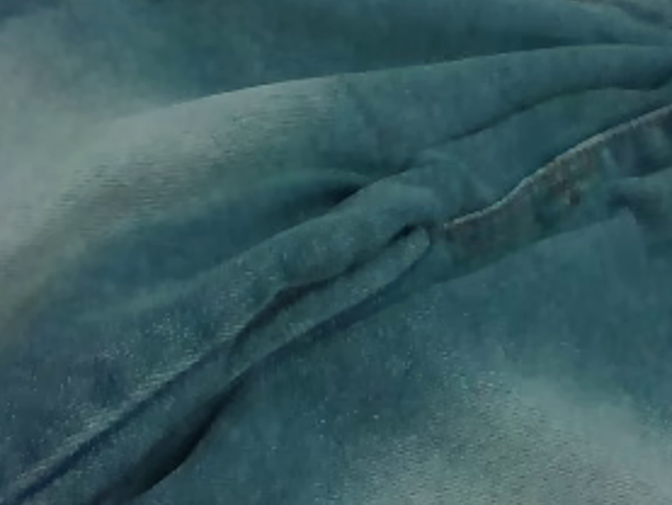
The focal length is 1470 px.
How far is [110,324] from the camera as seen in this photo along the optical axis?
27.0cm

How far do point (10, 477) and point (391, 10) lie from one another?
238 mm

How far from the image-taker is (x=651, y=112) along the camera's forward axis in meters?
0.446

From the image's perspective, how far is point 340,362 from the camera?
1.002 feet

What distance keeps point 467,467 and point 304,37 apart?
0.166 meters

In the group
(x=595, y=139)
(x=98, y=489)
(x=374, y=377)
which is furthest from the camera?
(x=595, y=139)

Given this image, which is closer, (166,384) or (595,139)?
(166,384)

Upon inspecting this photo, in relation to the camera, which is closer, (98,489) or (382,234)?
(98,489)

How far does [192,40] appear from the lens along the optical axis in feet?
1.360

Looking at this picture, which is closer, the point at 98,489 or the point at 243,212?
the point at 98,489

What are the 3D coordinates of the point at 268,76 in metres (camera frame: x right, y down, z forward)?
(-0.019, -0.050, 0.420)

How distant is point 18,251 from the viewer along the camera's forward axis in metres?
0.314

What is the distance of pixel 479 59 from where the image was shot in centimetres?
42.2

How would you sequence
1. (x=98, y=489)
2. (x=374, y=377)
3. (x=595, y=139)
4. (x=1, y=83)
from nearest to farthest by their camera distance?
(x=98, y=489) < (x=374, y=377) < (x=1, y=83) < (x=595, y=139)

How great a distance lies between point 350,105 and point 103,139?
7.0 centimetres

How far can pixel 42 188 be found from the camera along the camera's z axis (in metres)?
0.332

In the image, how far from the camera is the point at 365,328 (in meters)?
0.311

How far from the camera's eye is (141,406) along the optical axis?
0.854 feet

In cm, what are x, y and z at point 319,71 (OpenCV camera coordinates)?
(-0.5, -5.2, 42.7)

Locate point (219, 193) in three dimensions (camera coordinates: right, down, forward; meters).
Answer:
(-0.027, -0.014, 0.348)

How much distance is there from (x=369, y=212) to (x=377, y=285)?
0.057 ft

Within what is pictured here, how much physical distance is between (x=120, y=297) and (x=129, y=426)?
0.035 metres

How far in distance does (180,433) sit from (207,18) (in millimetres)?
178
